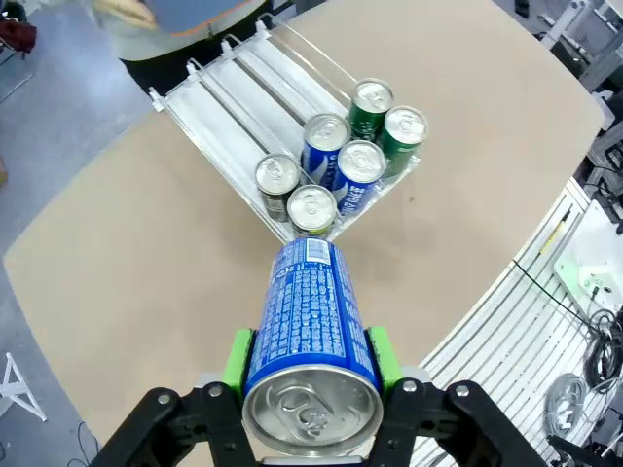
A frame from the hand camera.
The estimated depth of the spot at pixel [575, 400] from the camera is 56 centimeters.
As the crow flies, the spot at pixel [219, 135] to the spot at pixel [575, 400] is 90 centimeters.
The spot at pixel [332, 16] is at a depth of 60 centimeters.
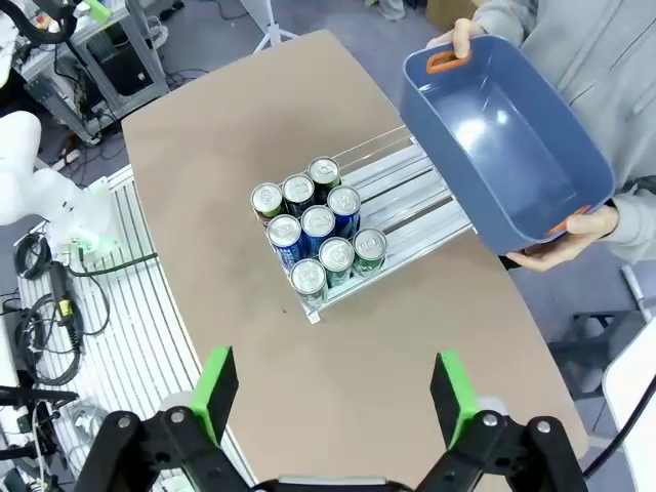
The estimated depth of the spot at pixel [417, 175] from the camera is 72 centimeters.
As the crow flies, the spot at pixel [331, 287] to the spot at pixel [417, 175] is 29 centimeters.
The spot at pixel [442, 25] is at a depth of 194 centimeters.
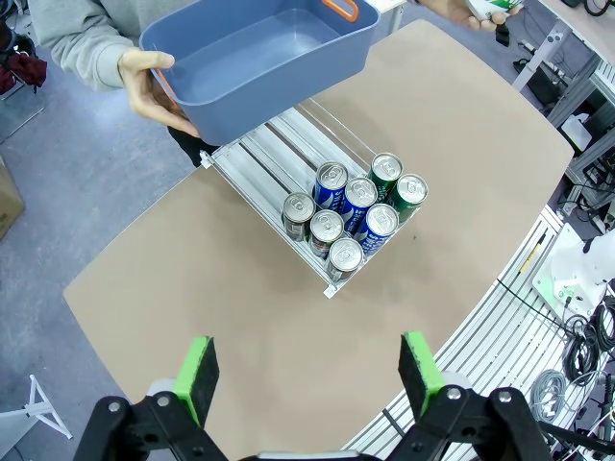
The estimated depth of the spot at pixel [530, 65] from the camera is 135 centimeters.
As the crow flies, the spot at pixel [547, 381] to the spot at pixel [409, 131] is 73 centimeters.
The spot at pixel [409, 131] is at a depth of 73 centimeters.
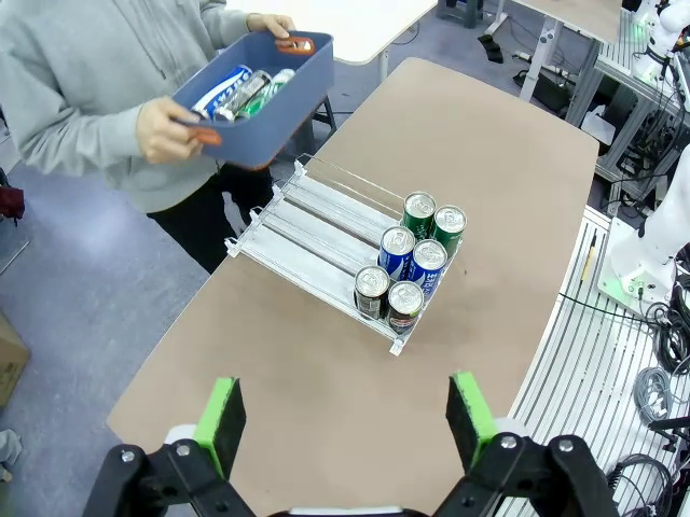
The estimated depth of the spot at pixel [557, 57] from the camera is 237 centimeters.
As the crow flies, the spot at pixel [197, 334] to the spot at pixel [453, 100] is 82 centimeters.
The spot at pixel [140, 425] is at a depth of 59 centimeters.
